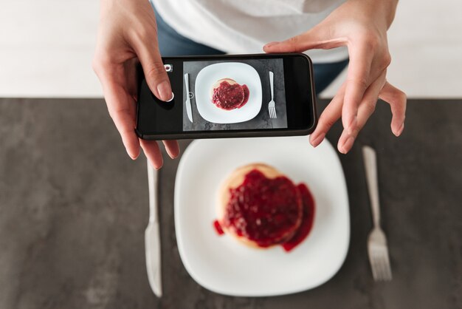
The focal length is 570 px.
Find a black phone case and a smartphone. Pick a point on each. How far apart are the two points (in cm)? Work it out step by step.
Black phone case: at (237, 132), depth ≈ 52.6 cm
Smartphone: at (230, 97), depth ≈ 54.3 cm
Offset across the image ≈ 3.4 cm
Depth offset = 54.3 - 52.6 = 1.7 cm
Total distance = √(offset across the image² + depth offset²) = √(3.4² + 1.7²) = 3.8 cm
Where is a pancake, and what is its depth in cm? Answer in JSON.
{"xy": [259, 206], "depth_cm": 65.6}
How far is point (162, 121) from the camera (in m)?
0.53
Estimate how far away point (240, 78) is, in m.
0.55
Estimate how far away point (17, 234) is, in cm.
67.4
